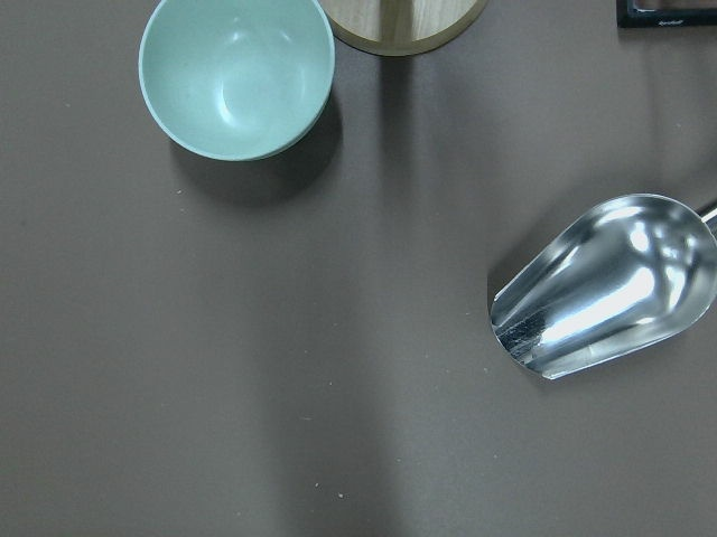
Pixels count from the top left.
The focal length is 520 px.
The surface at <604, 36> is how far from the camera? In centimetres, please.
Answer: 38.2
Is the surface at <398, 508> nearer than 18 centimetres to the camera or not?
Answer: No
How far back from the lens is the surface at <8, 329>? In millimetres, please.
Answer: 414
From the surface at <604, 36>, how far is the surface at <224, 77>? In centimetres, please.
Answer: 28.5
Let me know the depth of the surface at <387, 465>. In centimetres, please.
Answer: 38.5
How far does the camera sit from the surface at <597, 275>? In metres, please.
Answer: 0.354
